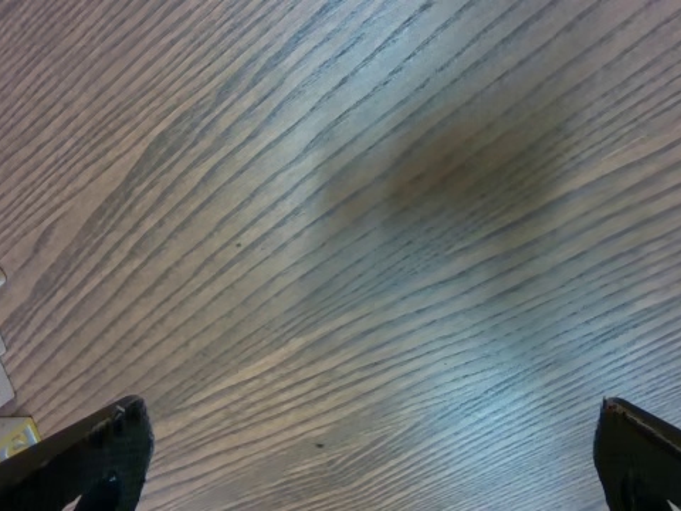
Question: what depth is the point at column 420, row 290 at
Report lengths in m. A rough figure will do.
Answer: 0.22 meters

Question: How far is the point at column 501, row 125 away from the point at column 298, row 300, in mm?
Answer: 126 millimeters

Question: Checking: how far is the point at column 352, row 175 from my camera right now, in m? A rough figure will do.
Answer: 0.21 meters

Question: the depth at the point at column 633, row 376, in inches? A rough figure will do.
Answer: 8 inches

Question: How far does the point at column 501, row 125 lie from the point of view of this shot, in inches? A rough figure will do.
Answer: 8 inches

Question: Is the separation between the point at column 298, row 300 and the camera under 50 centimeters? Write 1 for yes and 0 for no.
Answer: 1

